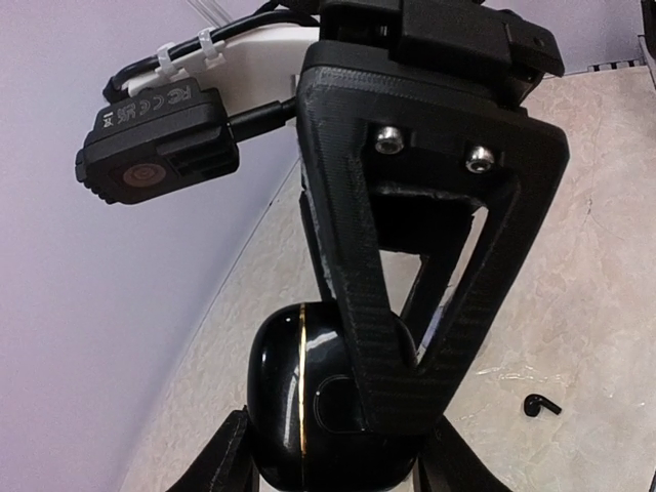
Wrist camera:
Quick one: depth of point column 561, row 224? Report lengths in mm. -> 308mm.
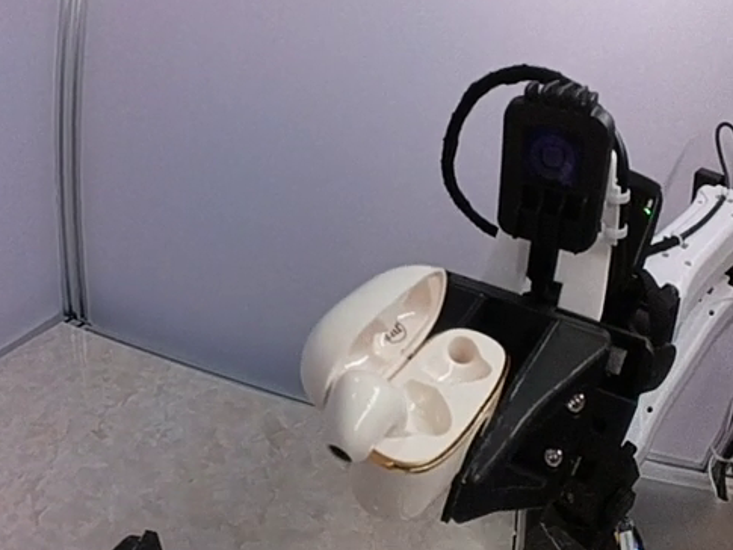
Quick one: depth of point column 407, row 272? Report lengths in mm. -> 130mm.
